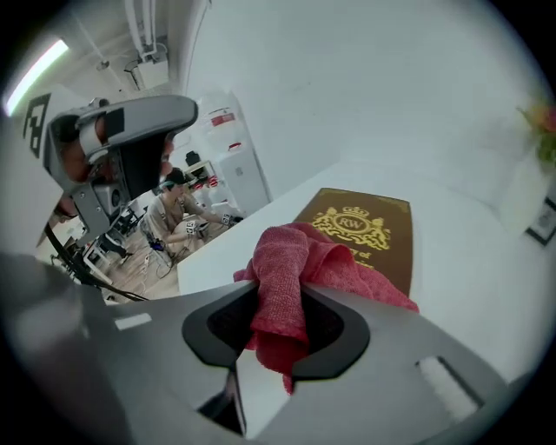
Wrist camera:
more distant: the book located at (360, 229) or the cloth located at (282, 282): the book
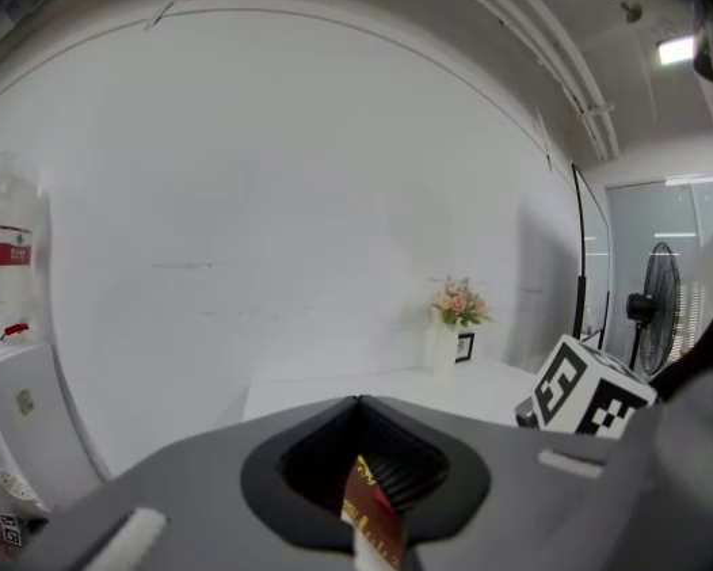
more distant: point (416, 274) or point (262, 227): point (416, 274)
